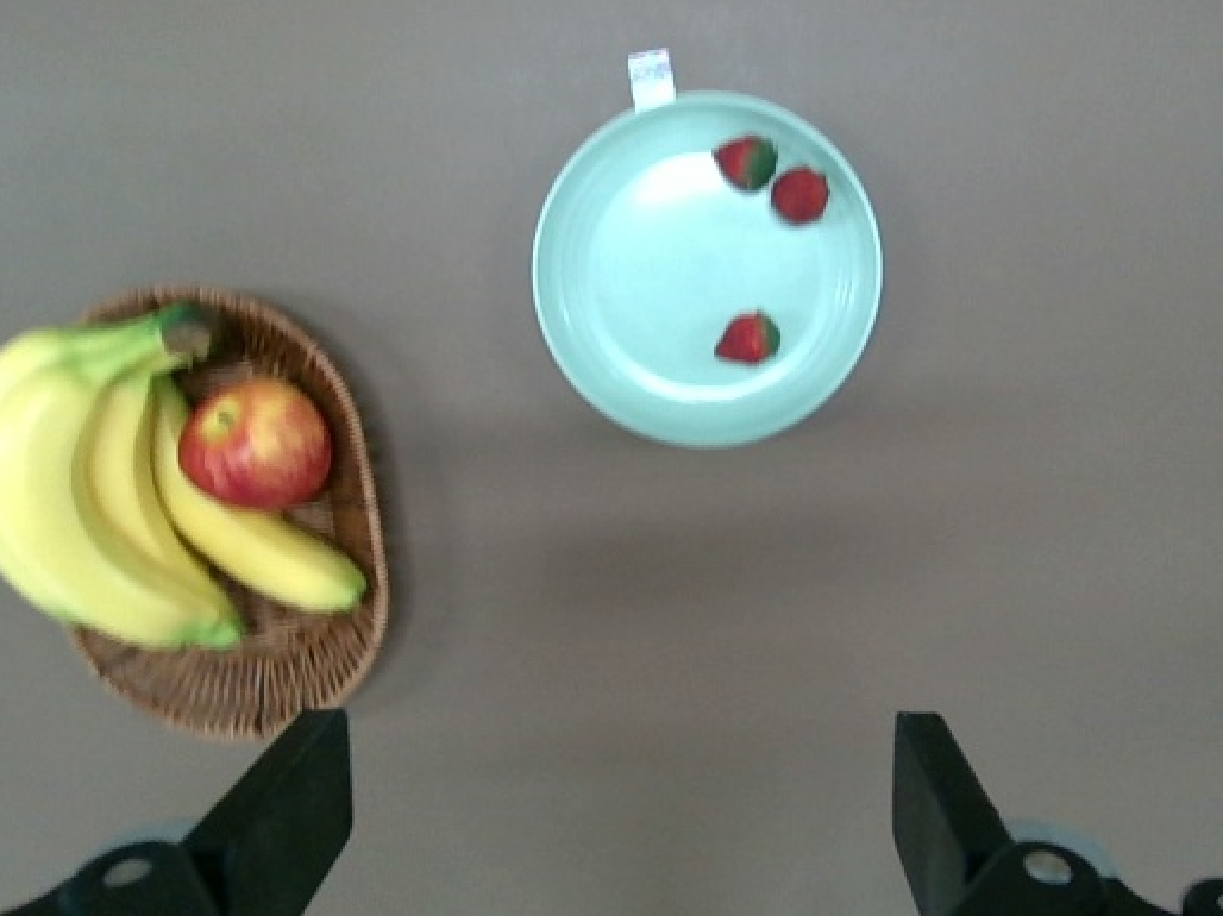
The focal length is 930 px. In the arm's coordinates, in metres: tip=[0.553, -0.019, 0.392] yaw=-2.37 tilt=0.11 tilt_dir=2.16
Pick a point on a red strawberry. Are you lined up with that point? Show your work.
Red strawberry: at (748, 160)
Going straight down, the gripper lands at: (679, 359)
Error right in the picture ≈ 0.041 m
Error up in the picture ≈ 0.114 m
Picture right, in the arm's axes = (cos(yaw), sin(yaw)) = (cos(-2.37), sin(-2.37)) = (-0.717, -0.697)
Picture up, in the arm's axes = (-sin(yaw), cos(yaw)) = (0.697, -0.717)
Move = error right * picture right + error up * picture up = 0.041 * (-0.717, -0.697) + 0.114 * (0.697, -0.717) = (0.050, -0.110) m
Goal = tip + move = (0.553, -0.019) + (0.050, -0.110) = (0.603, -0.129) m
Length of the move = sqrt(0.050^2 + (-0.110)^2) = 0.121 m
Lined up (within 0.02 m)? 0.121 >= 0.02, so no
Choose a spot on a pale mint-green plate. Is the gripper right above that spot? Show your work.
Pale mint-green plate: at (653, 253)
Going straight down, the gripper lands at: (679, 359)
Error right in the picture ≈ -0.014 m
Error up in the picture ≈ 0.063 m
Picture right, in the arm's axes = (cos(yaw), sin(yaw)) = (cos(-2.37), sin(-2.37)) = (-0.717, -0.697)
Picture up, in the arm's axes = (-sin(yaw), cos(yaw)) = (0.697, -0.717)
Move = error right * picture right + error up * picture up = -0.014 * (-0.717, -0.697) + 0.063 * (0.697, -0.717) = (0.054, -0.035) m
Goal = tip + move = (0.553, -0.019) + (0.054, -0.035) = (0.607, -0.054) m
Length of the move = sqrt(0.054^2 + (-0.035)^2) = 0.064 m
Lined up (within 0.02 m)? 0.064 >= 0.02, so no
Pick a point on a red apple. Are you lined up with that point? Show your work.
Red apple: at (255, 446)
Going straight down, the gripper lands at: (679, 359)
Error right in the picture ≈ -0.228 m
Error up in the picture ≈ -0.034 m
Picture right, in the arm's axes = (cos(yaw), sin(yaw)) = (cos(-2.37), sin(-2.37)) = (-0.717, -0.697)
Picture up, in the arm's axes = (-sin(yaw), cos(yaw)) = (0.697, -0.717)
Move = error right * picture right + error up * picture up = -0.228 * (-0.717, -0.697) + (-0.034) * (0.697, -0.717) = (0.140, 0.183) m
Goal = tip + move = (0.553, -0.019) + (0.140, 0.183) = (0.693, 0.164) m
Length of the move = sqrt(0.140^2 + 0.183^2) = 0.230 m
Lined up (within 0.02 m)? 0.230 >= 0.02, so no
